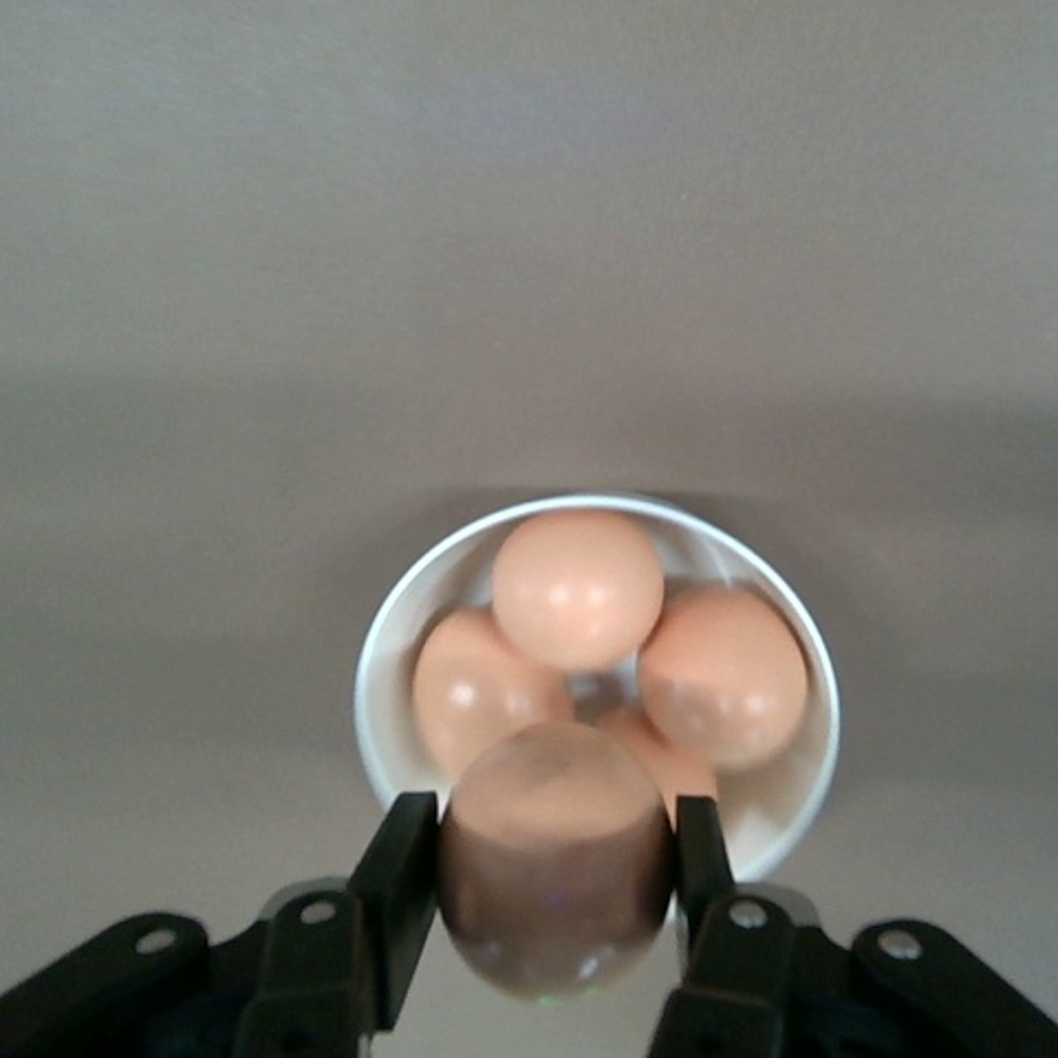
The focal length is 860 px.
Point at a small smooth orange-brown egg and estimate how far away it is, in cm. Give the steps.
Location: (554, 832)
Edges: (555, 724), (555, 995)
Apparent span = 995 - 724 = 271 px
Actual span ~ 4.7 cm
Depth = focal length * actual span / apparent span = 860 * 4.7 / 271 = 14.9 cm
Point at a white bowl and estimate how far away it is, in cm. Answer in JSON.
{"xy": [770, 803], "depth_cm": 22.4}
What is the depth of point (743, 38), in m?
0.201
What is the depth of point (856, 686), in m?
0.254
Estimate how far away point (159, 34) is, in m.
0.207
